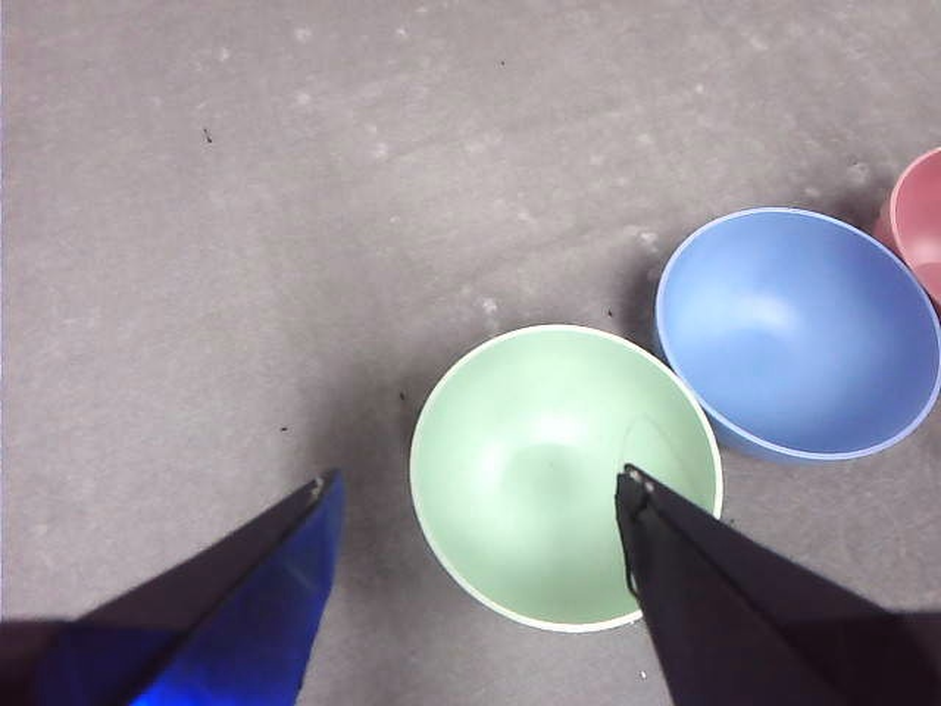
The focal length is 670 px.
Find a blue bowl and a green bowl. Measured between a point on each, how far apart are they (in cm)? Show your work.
Blue bowl: at (802, 331), depth ≈ 42.7 cm
Green bowl: at (566, 472), depth ≈ 39.2 cm
Difference across the image ≈ 17.5 cm
Depth difference = 42.7 - 39.2 = 3.5 cm
Distance = sqrt(difference across the image^2 + depth difference^2) = sqrt(17.5^2 + 3.5^2) = 17.8 cm
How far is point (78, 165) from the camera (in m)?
0.51
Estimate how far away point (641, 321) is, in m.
0.45
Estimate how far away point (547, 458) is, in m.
0.40
